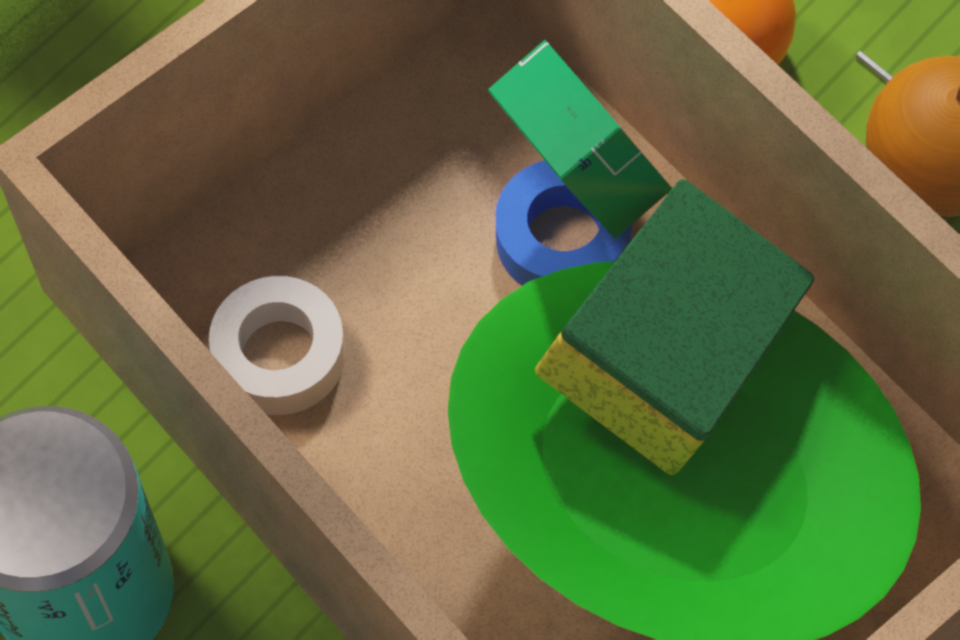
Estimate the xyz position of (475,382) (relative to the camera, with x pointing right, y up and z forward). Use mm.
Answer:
(-2, -24, 953)

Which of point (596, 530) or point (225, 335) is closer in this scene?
point (596, 530)

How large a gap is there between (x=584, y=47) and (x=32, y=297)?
265 mm

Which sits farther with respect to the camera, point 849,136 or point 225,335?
point 225,335

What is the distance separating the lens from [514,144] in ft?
3.61

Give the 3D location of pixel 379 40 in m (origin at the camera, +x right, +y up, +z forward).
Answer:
(-0.044, 0.124, 1.096)

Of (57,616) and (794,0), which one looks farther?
(794,0)

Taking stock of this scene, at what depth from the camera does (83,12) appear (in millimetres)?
1140

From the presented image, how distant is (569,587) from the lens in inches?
35.28

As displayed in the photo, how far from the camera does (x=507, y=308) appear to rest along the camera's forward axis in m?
0.98

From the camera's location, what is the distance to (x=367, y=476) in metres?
1.03

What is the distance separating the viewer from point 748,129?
1007 mm

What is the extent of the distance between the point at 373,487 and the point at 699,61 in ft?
0.73

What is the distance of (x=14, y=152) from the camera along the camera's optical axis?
3.182 ft

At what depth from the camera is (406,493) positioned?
1030 mm

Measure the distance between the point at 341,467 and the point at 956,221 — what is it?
0.952ft

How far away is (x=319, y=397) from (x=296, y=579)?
0.264ft

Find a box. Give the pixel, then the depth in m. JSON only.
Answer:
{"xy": [579, 140], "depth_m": 0.967}
